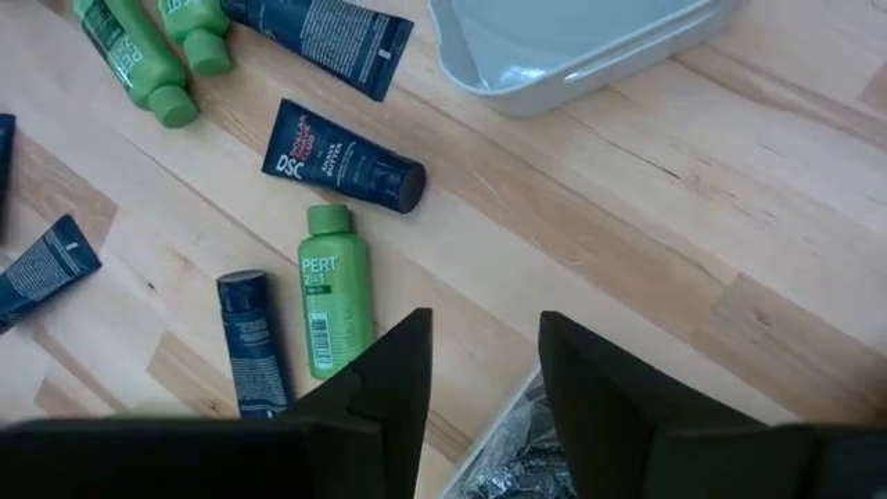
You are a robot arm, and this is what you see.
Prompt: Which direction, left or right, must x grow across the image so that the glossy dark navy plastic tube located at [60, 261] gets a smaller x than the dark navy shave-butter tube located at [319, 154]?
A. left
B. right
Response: B. right

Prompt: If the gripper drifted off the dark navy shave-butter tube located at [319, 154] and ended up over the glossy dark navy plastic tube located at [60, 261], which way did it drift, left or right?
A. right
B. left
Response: B. left

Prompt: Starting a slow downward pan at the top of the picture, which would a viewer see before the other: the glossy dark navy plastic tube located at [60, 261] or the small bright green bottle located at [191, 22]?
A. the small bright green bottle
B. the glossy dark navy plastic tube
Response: A. the small bright green bottle

